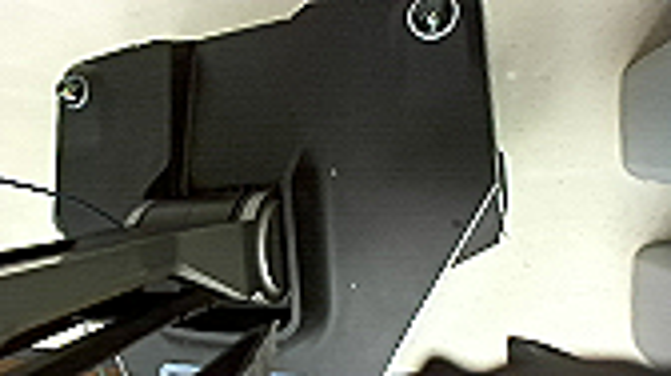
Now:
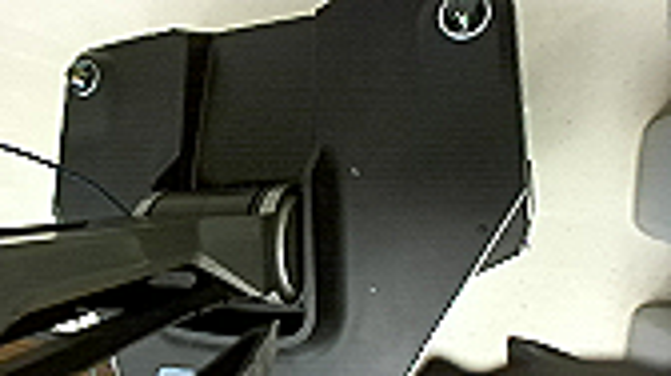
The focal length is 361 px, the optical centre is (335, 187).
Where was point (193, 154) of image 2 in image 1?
[182, 160]
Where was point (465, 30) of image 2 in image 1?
[433, 30]
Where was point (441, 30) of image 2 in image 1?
[410, 30]
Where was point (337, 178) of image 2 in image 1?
[318, 178]
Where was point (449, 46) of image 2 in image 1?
[418, 46]
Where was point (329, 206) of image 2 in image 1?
[310, 206]
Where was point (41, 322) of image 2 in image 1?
[37, 332]
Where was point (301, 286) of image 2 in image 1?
[287, 283]
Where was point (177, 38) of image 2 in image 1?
[160, 48]
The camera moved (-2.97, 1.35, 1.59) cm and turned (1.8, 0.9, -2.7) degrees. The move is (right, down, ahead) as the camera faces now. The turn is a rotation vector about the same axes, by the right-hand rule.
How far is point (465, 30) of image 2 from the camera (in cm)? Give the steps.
Match in image 1: (433, 30)
Lens distortion: small
With the camera's turn undone = (433, 30) rotated by (-1.8, -0.9, 2.7) degrees = (433, 48)
Parallax in x = 433 - 465 = -32 px
Pixels from centre = 433 - 335 = 98 px
Depth = (focal length × move right - pixels from centre × move ahead) / parallax = (361 × (-2.97) - 98 × 1.59) / (-32) = (-1072.17 - 155.82) / (-32) = -1227.99 / (-32) = 38.4 cm
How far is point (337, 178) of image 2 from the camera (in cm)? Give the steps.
Match in image 1: (318, 178)
Lens distortion: small
With the camera's turn undone = (318, 178) rotated by (-1.8, -0.9, 2.7) degrees = (312, 188)
Parallax in x = 312 - 337 = -25 px
Pixels from centre = 312 - 335 = -23 px
Depth = (focal length × move right - pixels from centre × move ahead) / parallax = (361 × (-2.97) - (-23) × 1.59) / (-25) = (-1072.17 - (-36.57)) / (-25) = -1035.6 / (-25) = 41.4 cm
